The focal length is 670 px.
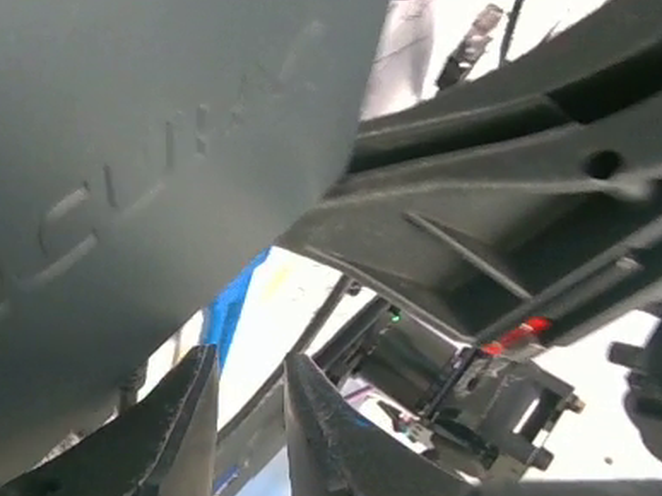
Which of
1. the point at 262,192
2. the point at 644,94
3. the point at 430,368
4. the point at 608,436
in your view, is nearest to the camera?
the point at 262,192

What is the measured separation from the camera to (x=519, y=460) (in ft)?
1.435

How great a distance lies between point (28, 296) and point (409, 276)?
0.124 m

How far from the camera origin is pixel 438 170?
16.3cm

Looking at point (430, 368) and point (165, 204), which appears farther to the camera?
point (430, 368)

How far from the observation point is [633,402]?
0.287m

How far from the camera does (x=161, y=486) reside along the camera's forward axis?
70 mm

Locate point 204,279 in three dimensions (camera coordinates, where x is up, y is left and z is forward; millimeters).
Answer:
(-6, 25, 132)

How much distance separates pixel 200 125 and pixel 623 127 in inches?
4.37

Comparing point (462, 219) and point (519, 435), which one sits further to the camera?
point (519, 435)

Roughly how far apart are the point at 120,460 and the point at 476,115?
0.129 meters

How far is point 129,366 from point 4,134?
0.228ft

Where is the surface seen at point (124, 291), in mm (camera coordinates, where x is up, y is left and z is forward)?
(-7, 33, 103)

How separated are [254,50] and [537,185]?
88mm

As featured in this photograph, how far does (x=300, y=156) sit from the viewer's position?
0.136 metres

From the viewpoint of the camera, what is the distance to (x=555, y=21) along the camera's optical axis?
430 mm

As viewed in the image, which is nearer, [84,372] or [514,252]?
[84,372]

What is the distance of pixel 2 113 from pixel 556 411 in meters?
0.445

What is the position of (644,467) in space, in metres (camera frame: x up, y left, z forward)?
(-0.138, -0.195, 0.434)

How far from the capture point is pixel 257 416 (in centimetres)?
36.3

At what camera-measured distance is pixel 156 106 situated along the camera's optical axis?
8.3 centimetres

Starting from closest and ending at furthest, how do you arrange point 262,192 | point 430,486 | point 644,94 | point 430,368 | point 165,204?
1. point 430,486
2. point 165,204
3. point 262,192
4. point 644,94
5. point 430,368

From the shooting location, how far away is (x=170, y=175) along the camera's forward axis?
9.5cm
